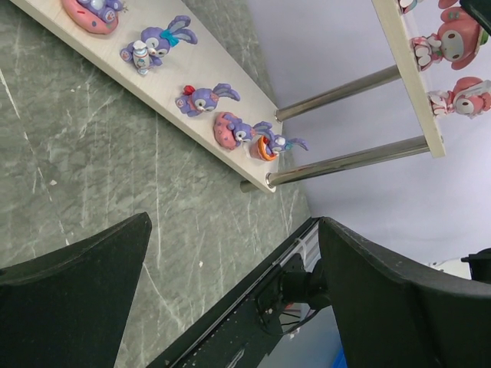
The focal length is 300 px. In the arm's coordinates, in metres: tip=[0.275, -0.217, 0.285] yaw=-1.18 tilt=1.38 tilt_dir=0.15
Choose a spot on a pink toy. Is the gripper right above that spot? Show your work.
Pink toy: pixel (82, 15)
Spot straight below the gripper: (35, 262)
Offset right in the image ~ -0.045 m, ignoring height (the point only appears right of the landing spot because of the viewpoint)
Offset up in the image ~ 0.242 m
Image right, in the arm's axes = (cos(yaw), sin(yaw)) = (cos(-1.18), sin(-1.18)) = (0.381, -0.925)
Image up, in the arm's axes = (-sin(yaw), cos(yaw)) = (0.925, 0.381)
Move = offset right * image right + offset up * image up = -0.045 * (0.381, -0.925) + 0.242 * (0.925, 0.381) = (0.207, 0.134) m
Goal = tip + move = (0.275, -0.217) + (0.207, 0.134) = (0.482, -0.083) m
Distance to move = sqrt(0.207**2 + 0.134**2) = 0.247 m
Lined up (within 0.02 m)? 0.247 >= 0.02, so no
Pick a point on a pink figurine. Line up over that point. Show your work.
Pink figurine: pixel (469, 99)
Spot straight below the gripper: (35, 262)
Offset right in the image ~ 0.264 m
Offset up in the image ~ 0.180 m
Image right, in the arm's axes = (cos(yaw), sin(yaw)) = (cos(-1.18), sin(-1.18)) = (0.381, -0.925)
Image up, in the arm's axes = (-sin(yaw), cos(yaw)) = (0.925, 0.381)
Move = offset right * image right + offset up * image up = 0.264 * (0.381, -0.925) + 0.180 * (0.925, 0.381) = (0.267, -0.176) m
Goal = tip + move = (0.275, -0.217) + (0.267, -0.176) = (0.542, -0.393) m
Distance to move = sqrt(0.267**2 + (-0.176)**2) = 0.320 m
Lined up before the move (within 0.02 m)? 0.320 >= 0.02, so no
